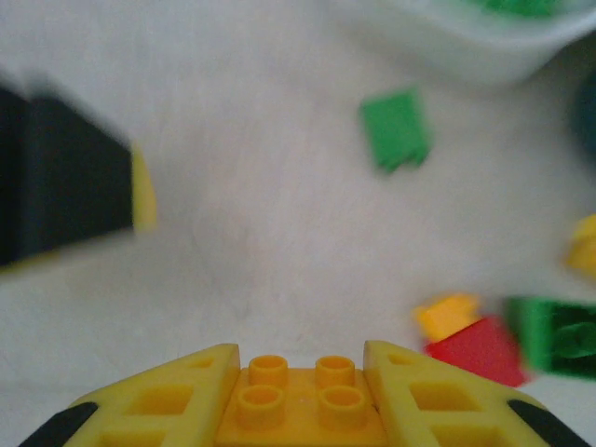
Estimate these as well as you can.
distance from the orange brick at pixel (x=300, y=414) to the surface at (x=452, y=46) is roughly 7.6 inches
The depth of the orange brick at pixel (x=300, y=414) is 2.7 inches.
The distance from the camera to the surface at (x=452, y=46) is 7.4 inches.
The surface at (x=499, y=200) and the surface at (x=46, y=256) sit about 8.3 inches from each other.
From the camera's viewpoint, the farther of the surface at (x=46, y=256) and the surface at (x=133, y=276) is the surface at (x=133, y=276).
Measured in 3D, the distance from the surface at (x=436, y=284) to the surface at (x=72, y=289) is 8.8 inches.
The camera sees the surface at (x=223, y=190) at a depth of 9.1 inches.
